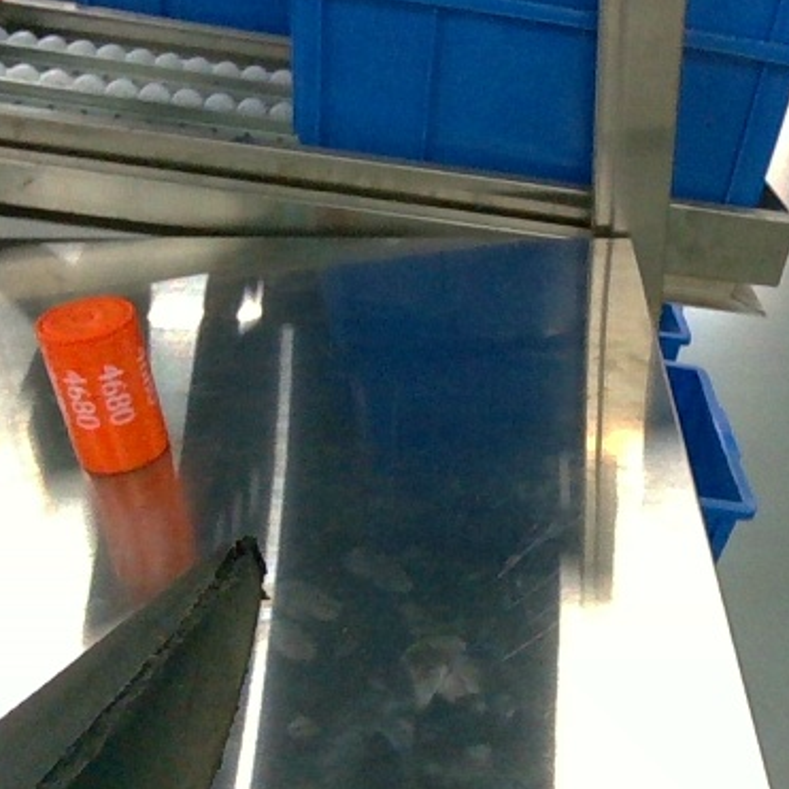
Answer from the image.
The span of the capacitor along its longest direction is 0.10 m.
